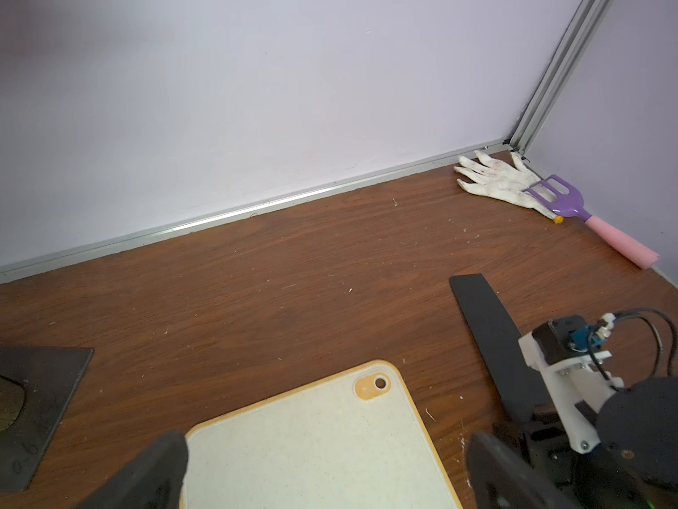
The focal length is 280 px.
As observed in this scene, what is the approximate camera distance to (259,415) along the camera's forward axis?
1.002ft

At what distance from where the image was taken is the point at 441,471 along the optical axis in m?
0.283

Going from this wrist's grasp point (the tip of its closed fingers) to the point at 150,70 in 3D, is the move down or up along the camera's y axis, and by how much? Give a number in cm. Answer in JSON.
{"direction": "up", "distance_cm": 25.3}

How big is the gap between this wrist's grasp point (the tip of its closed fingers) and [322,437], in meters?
0.241

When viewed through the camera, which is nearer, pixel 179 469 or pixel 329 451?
pixel 179 469

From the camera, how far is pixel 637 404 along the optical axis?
0.167m

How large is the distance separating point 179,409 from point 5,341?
0.885 feet

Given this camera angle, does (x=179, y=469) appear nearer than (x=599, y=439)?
Yes

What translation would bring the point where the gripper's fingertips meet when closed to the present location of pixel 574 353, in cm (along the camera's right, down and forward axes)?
(19.3, 1.9, 14.3)

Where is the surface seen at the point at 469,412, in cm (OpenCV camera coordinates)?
(14.5, 16.5, 31.9)

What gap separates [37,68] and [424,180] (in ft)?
1.798

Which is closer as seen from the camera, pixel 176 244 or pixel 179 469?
pixel 179 469

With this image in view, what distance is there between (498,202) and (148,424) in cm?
60.3

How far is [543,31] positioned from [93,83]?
0.683 m

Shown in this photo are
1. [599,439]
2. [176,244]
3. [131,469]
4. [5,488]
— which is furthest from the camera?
[176,244]

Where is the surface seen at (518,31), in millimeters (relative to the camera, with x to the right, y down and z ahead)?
(292, -341, 501)

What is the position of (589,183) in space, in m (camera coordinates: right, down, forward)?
(0.514, -0.136, 0.622)

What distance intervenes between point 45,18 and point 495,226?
60.8cm

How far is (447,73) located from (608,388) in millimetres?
464

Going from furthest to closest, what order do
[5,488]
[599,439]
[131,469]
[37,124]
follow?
[37,124]
[5,488]
[599,439]
[131,469]

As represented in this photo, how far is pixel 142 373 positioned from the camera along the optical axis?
33.1 cm

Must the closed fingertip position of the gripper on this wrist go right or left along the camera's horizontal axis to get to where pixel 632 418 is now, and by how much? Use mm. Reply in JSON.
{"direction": "right", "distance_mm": 170}

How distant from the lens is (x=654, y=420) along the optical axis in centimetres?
15.7

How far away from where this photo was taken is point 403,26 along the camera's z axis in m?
0.414

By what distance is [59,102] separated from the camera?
0.313 meters

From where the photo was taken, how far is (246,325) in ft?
1.223

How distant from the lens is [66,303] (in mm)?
385
